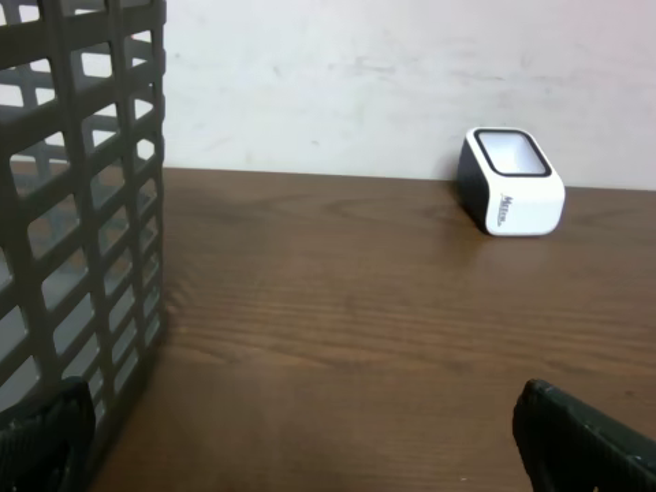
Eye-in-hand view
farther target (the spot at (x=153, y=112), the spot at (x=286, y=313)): spot at (x=286, y=313)
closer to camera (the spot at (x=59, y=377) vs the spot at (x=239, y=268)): spot at (x=59, y=377)
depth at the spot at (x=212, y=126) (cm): 57.4
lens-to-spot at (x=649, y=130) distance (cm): 60.2
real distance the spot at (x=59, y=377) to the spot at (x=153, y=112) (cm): 12.7
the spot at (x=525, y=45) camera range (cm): 54.0
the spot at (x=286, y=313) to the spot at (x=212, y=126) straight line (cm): 32.2
